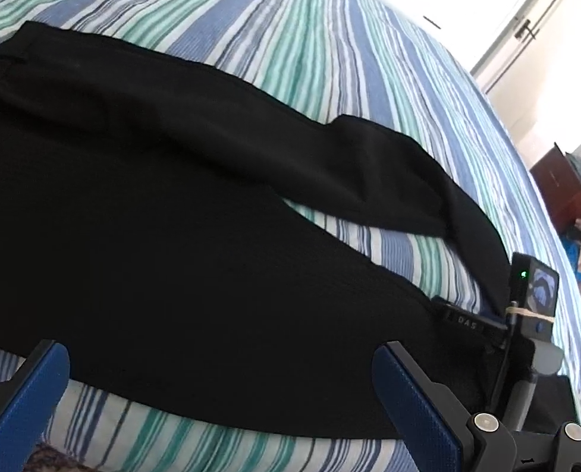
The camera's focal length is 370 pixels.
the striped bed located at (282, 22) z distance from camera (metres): 0.664
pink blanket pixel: can't see any pink blanket
